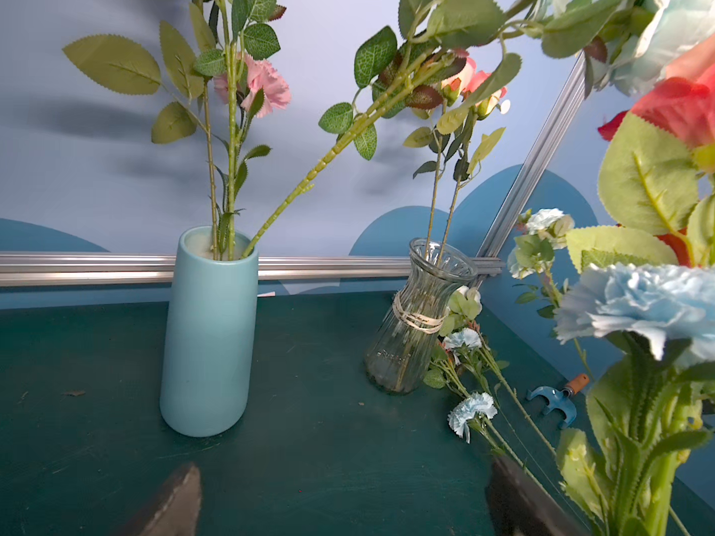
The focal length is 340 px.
1. If the gripper moves 0.092 m in the direction it points, is it still short of the turquoise vase, or not?
yes
2. Say whether the turquoise vase is left of the gripper.
yes
